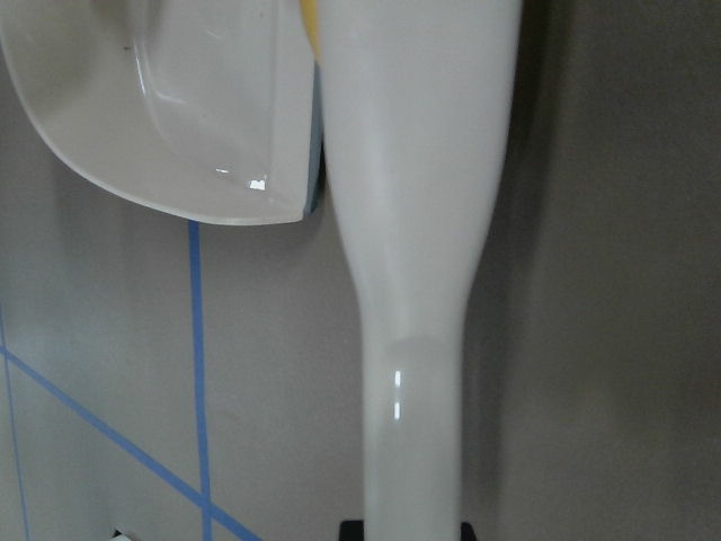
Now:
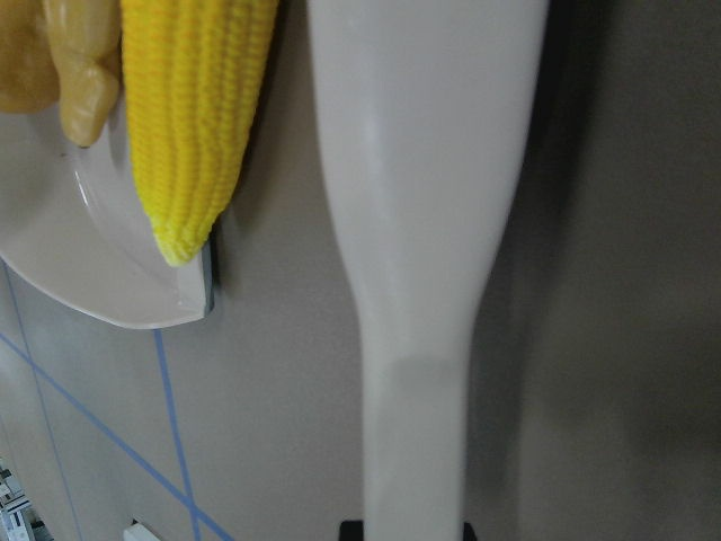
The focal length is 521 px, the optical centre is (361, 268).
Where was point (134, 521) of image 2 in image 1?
[117, 532]
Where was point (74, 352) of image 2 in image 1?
[70, 329]
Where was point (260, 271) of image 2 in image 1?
hidden
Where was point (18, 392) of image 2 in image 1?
out of view
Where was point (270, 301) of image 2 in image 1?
hidden
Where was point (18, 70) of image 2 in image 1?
out of view
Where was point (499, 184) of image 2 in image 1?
moved
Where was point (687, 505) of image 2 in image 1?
out of view
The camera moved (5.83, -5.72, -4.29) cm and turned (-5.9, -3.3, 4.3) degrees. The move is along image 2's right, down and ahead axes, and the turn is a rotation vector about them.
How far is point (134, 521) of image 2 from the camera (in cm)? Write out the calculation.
In image 1: (117, 532)
Lens distortion: small
Without the rotation = (117, 532) rotated by (5.9, 3.3, -4.3) degrees = (180, 478)
Disparity in x = 180 - 134 = 46 px
Pixels from centre = 180 - 361 = -181 px
Depth = (focal length × move right - pixels from centre × move ahead) / disparity = (521 × 5.83 - (-181) × (-4.29)) / 46 = (3037.43 - 776.49) / 46 = 2260.94 / 46 = 49.2 cm
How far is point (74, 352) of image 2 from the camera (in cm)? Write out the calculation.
In image 1: (70, 329)
Lens distortion: small
Without the rotation = (70, 329) rotated by (5.9, 3.3, -4.3) degrees = (114, 294)
Disparity in y = 294 - 352 = -58 px
Pixels from centre = 294 - 268 = 26 px
Depth = (focal length × move down - pixels from centre × move ahead) / disparity = (521 × (-5.72) - 26 × (-4.29)) / (-58) = (-2980.12 - (-111.54)) / (-58) = -2868.58 / (-58) = 49.5 cm
